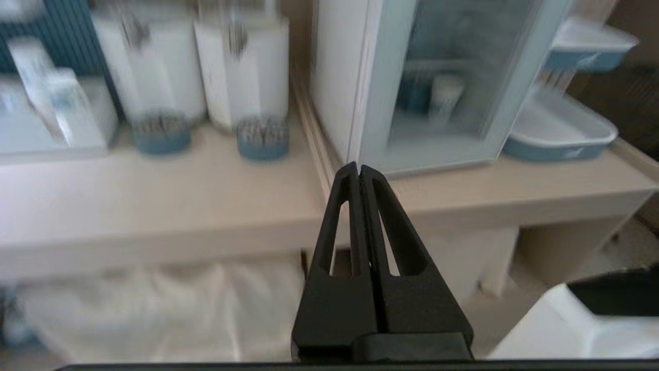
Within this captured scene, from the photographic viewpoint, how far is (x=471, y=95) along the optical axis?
805 mm

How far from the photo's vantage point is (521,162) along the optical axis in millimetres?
841

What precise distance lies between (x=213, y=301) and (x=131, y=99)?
0.54 metres

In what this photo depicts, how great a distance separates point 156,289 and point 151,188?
333 millimetres

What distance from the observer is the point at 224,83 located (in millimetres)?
746

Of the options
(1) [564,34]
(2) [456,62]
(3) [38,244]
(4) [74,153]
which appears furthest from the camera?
(1) [564,34]

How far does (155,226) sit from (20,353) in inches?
26.32

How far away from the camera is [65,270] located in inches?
23.36

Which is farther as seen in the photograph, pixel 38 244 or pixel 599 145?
pixel 599 145

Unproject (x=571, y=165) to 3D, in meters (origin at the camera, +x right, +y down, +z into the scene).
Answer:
(0.614, -0.052, 0.851)

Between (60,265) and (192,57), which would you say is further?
(192,57)

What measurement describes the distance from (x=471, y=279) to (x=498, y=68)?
2.144 feet

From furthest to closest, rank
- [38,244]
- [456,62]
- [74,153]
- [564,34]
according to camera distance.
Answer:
1. [564,34]
2. [456,62]
3. [74,153]
4. [38,244]

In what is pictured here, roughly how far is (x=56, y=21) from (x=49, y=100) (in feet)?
0.58

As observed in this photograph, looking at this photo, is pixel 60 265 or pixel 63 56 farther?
pixel 63 56

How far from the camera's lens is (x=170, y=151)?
73.9 centimetres

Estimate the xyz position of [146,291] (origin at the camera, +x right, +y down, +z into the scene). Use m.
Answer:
(-0.467, 0.269, 0.849)

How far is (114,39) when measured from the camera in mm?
677

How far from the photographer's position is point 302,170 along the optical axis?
2.419ft

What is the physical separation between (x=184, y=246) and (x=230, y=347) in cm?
44.3

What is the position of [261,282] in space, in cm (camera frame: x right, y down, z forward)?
(-18.8, 26.3, 91.8)

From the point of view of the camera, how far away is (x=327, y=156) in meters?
0.74

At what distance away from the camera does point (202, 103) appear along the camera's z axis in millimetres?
838
